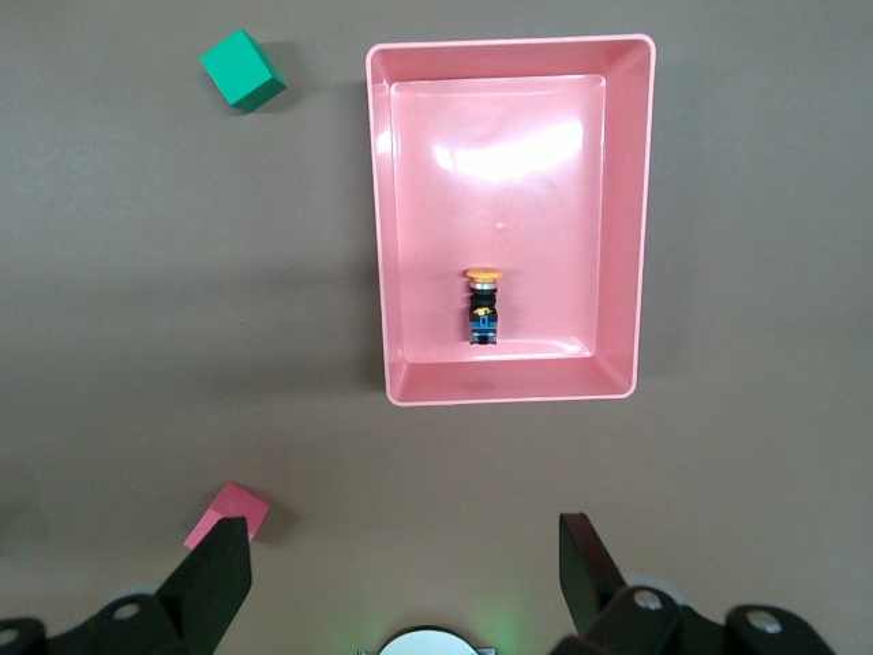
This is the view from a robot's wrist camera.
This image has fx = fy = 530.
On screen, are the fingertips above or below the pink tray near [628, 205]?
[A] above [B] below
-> B
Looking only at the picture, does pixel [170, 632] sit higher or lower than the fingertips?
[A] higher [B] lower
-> B
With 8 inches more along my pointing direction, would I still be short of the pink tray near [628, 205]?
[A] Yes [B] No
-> A
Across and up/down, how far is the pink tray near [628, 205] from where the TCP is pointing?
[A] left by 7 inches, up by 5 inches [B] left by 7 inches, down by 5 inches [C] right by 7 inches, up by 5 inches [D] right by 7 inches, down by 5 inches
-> C
